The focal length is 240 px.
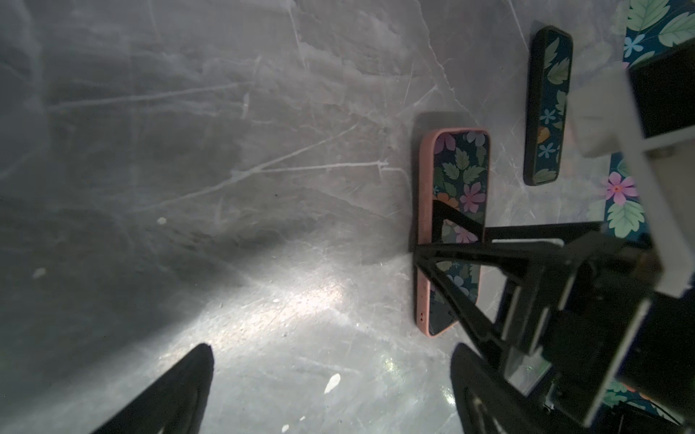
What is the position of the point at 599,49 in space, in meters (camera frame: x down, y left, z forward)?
(-0.234, -0.392, 0.356)

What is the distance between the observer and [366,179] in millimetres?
157

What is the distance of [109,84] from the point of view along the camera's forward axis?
0.089m

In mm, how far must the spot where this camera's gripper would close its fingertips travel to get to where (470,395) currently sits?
51

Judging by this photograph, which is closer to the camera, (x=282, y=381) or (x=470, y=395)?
(x=470, y=395)

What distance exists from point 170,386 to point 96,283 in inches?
2.15

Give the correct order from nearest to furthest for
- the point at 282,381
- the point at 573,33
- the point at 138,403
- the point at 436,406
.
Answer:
the point at 138,403 < the point at 282,381 < the point at 436,406 < the point at 573,33

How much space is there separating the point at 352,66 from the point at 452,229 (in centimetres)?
12.8

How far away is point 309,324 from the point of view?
0.481ft

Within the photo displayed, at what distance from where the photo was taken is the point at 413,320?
7.82 inches

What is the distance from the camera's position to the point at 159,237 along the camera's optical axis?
0.336 ft

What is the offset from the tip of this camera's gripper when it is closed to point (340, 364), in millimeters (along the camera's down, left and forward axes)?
(40, -5, 68)

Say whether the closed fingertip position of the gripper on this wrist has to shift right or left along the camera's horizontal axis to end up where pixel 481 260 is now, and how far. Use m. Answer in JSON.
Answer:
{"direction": "right", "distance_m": 0.080}

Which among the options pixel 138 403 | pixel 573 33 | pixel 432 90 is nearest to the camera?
pixel 138 403

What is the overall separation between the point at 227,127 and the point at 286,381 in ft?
0.441

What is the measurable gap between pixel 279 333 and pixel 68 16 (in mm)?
149

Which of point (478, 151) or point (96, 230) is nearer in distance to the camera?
point (96, 230)

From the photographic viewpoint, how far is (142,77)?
94 mm

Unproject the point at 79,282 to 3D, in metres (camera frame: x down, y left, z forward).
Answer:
(0.022, 0.096, 0.091)

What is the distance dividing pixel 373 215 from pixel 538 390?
0.431m

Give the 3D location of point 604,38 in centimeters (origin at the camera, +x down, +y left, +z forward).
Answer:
(-25.1, -40.2, 36.0)

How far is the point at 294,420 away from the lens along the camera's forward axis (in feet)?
0.489

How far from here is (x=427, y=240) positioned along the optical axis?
176 millimetres

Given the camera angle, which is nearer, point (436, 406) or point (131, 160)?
point (131, 160)

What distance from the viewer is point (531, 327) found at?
106mm

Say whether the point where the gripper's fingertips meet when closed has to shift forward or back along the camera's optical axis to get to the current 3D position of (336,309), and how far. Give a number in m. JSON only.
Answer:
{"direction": "forward", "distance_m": 0.062}

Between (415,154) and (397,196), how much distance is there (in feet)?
0.107
